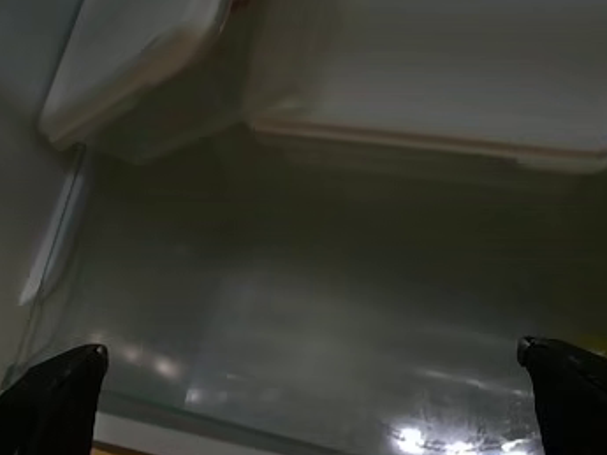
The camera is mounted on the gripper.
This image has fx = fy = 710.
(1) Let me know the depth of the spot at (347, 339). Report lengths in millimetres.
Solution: That's 416mm.
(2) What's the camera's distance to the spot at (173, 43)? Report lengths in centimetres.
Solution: About 27.9cm.
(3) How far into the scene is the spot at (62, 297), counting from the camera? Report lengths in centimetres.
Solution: Depth: 37.9cm.
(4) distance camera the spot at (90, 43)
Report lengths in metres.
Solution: 0.331m, roughly.
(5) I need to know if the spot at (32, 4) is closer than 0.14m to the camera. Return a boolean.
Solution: False
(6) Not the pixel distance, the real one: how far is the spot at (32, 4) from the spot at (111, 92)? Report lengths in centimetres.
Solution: My estimate is 7.1cm.
